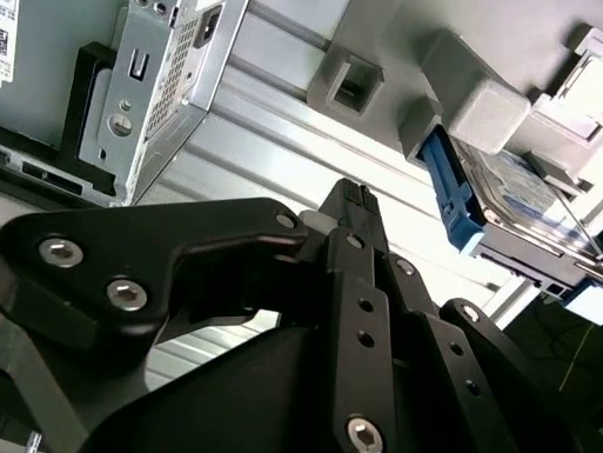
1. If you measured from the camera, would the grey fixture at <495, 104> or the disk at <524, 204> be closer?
The grey fixture
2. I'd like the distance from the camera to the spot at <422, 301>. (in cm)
Approx. 11.5 centimeters
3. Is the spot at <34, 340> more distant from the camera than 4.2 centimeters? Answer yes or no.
Yes
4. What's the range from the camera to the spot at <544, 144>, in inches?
Approx. 13.6 inches
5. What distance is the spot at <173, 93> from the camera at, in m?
Approx. 0.289 meters
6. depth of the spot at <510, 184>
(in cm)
Approx. 27.8 centimeters
